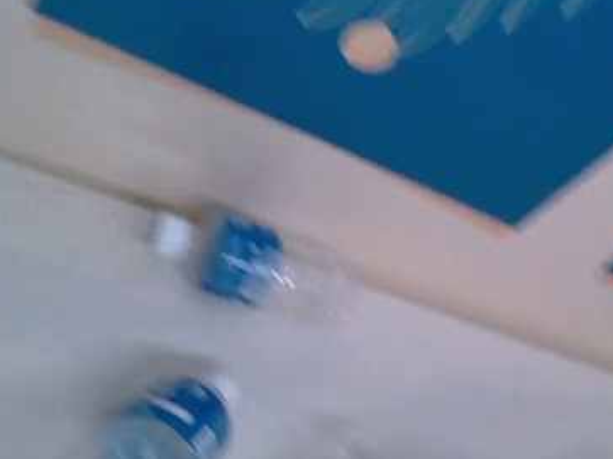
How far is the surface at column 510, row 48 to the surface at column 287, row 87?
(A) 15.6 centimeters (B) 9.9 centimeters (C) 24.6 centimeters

A

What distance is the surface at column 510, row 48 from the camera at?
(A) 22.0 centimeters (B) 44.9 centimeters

B

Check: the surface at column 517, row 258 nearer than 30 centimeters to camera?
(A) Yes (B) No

B

